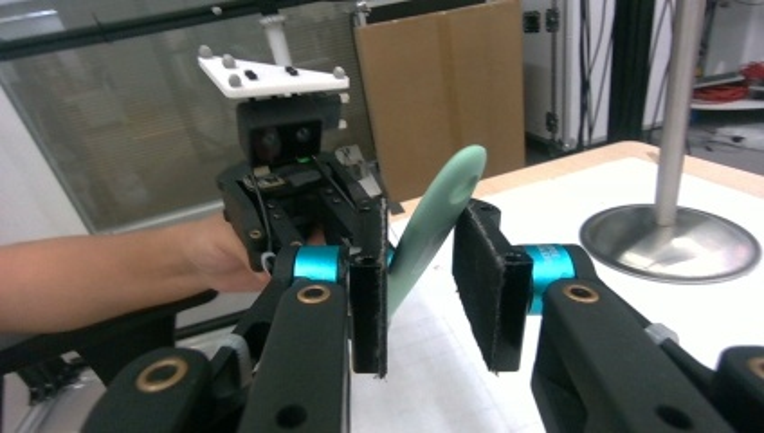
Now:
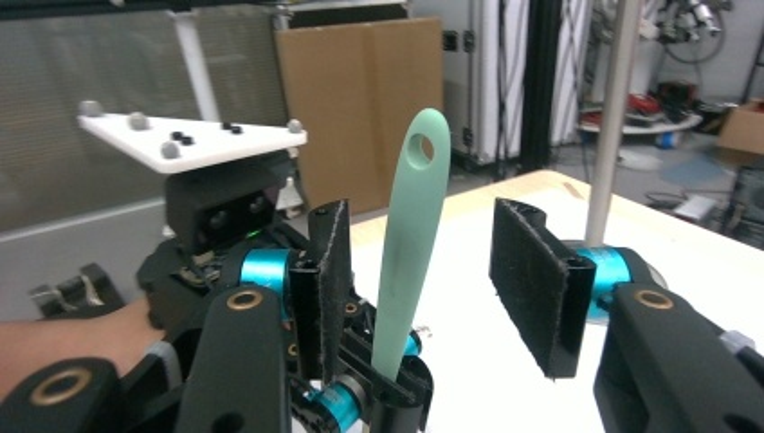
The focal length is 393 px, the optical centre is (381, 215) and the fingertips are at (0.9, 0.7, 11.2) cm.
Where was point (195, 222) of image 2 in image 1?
[251, 140]
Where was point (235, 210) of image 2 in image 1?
[284, 137]
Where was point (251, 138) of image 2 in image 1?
[303, 78]
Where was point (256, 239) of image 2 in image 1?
[305, 165]
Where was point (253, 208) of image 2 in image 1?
[299, 137]
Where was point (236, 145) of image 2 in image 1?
[289, 82]
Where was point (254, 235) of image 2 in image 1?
[304, 162]
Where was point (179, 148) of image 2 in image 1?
[242, 80]
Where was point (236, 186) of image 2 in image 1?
[285, 115]
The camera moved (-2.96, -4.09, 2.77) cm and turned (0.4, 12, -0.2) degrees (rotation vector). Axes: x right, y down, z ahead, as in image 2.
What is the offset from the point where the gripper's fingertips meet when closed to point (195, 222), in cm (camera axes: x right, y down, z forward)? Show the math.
Match in image 1: (251, 140)
Lens distortion: small
With the camera's turn undone = (251, 140) rotated by (-0.4, -12, 0.2) degrees = (152, 135)
Disparity in y = 135 − 222 = -87 px
Pixels from centre = 135 − 215 = -80 px
Depth = (focal length × move down − pixels from centre × move ahead) ÷ disparity = (393 × (-4.09) − (-80) × 2.77) ÷ (-87) = (-1607.37 − (-221.6)) ÷ (-87) = -1385.77 ÷ (-87) = 15.9 cm
Right of the camera = (x − centre x) × depth ÷ focal length = (195 − 381) × 15.9 ÷ 393 = -7.5 cm
Down from the camera = (y − centre y) × depth ÷ focal length = (222 − 215) × 15.9 ÷ 393 = 0.3 cm
From the fingertips = (right, down, depth) − fingertips = (-7.5, 0.3, 15.9) − (0.9, 0.7, 11.2) = (-8.4, -0.4, 4.7) cm
Between the fingers? no
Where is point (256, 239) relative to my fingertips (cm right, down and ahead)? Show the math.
Match in image 1: (305, 165)
Lens distortion: small
With the camera's turn undone = (305, 165) rotated by (-0.4, -12, 0.2) degrees = (215, 164)
Disparity in y = 164 − 239 = -75 px
Pixels from centre = 164 − 215 = -51 px
Depth = (focal length × move down − pixels from centre × move ahead) ÷ disparity = (393 × (-4.09) − (-51) × 2.77) ÷ (-75) = (-1607.37 − (-141.27)) ÷ (-75) = -1466.1 ÷ (-75) = 19.5 cm
Right of the camera = (x − centre x) × depth ÷ focal length = (256 − 381) × 19.5 ÷ 393 = -6.2 cm
Down from the camera = (y − centre y) × depth ÷ focal length = (239 − 215) × 19.5 ÷ 393 = 1.2 cm
From the fingertips = (right, down, depth) − fingertips = (-6.2, 1.2, 19.5) − (0.9, 0.7, 11.2) = (-7.1, 0.5, 8.3) cm
Between the fingers? no
